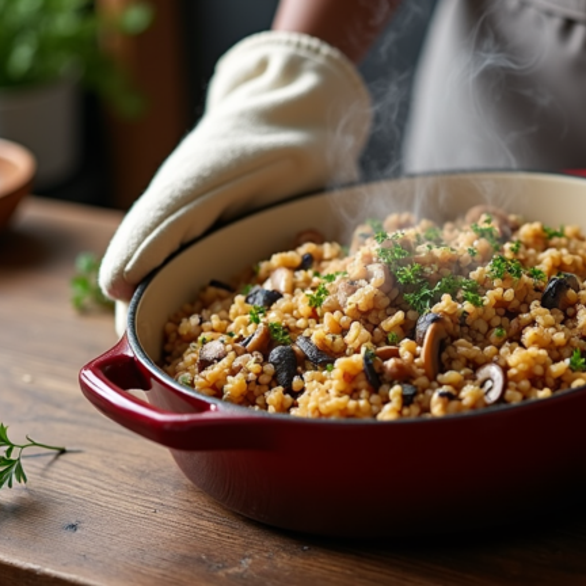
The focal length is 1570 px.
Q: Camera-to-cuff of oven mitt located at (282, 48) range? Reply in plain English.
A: Close to 100.9cm.
